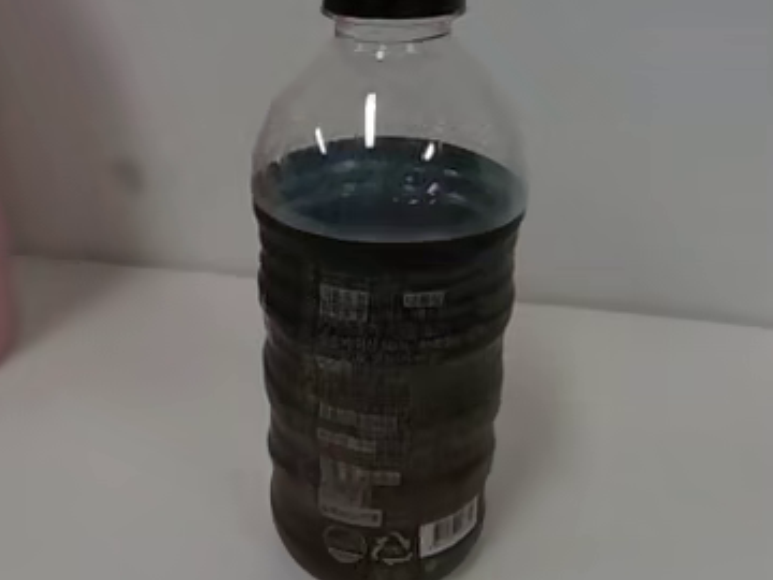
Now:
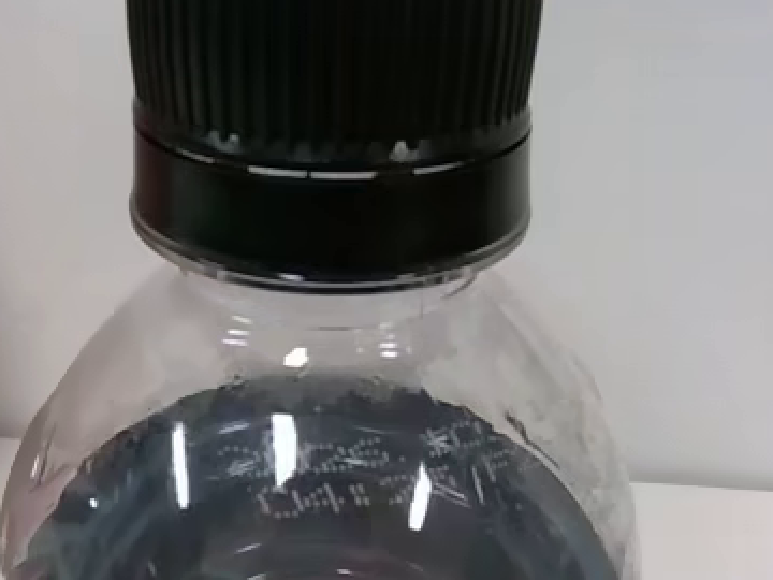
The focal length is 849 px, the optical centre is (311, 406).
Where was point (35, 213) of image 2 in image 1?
[182, 96]
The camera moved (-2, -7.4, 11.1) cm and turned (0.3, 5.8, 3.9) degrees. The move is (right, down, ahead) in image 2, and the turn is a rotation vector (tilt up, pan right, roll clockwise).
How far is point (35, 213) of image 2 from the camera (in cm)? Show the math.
Match in image 1: (182, 96)
Lens distortion: small
Without the rotation = (182, 96) rotated by (-0.3, -5.8, -3.9) degrees = (71, 107)
Parallax in y = 107 − 213 = -106 px
Pixels from centre = 107 − 406 = -299 px
Depth = (focal length × move down − pixels from centre × move ahead) ÷ parallax = (849 × (-7.4) − (-299) × 11.1) ÷ (-106) = (-6282.6 − (-3318.9)) ÷ (-106) = -2963.7 ÷ (-106) = 28.0 cm
